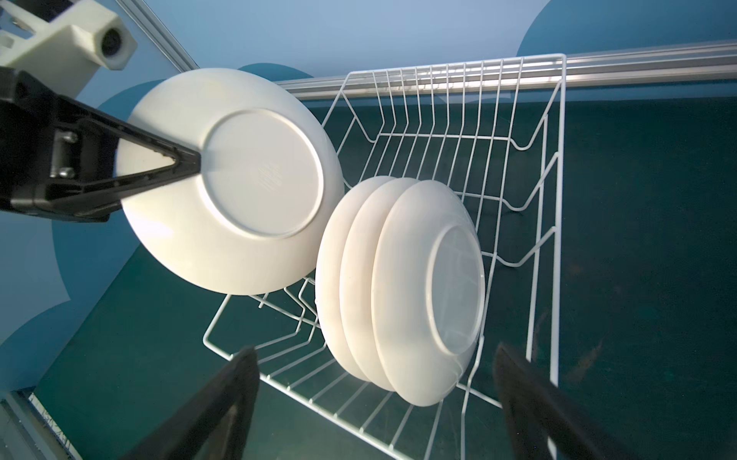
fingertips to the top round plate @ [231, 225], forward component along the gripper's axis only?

~11.5 centimeters.

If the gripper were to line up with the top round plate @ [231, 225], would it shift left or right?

Left.

